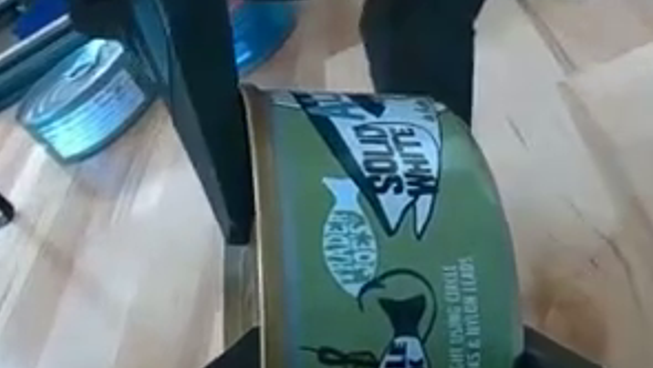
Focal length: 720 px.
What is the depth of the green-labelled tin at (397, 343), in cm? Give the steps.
True span ≈ 3.3 cm
Opposite edges: (264, 347), (521, 340)
Apparent span = √((521 - 264)² + (347 - 340)²) = 257 px
Distance from the camera = focal length · true span / apparent span = 720 · 3.3 / 257 = 9.2 cm
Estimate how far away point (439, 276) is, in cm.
9.2
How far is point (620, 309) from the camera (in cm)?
16.7
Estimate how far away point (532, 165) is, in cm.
21.7
